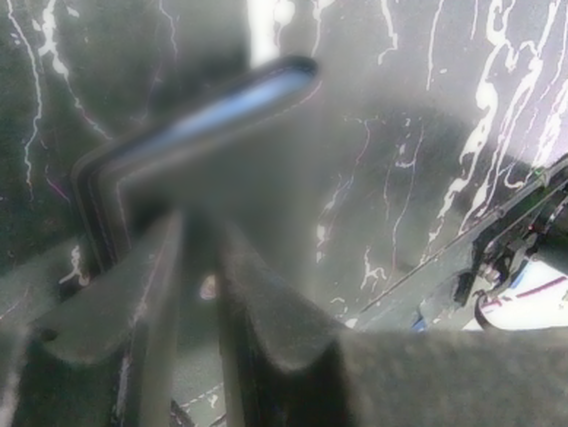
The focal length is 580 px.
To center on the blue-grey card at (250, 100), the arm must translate right.
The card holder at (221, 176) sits 0.016 m from the gripper's fingertips.
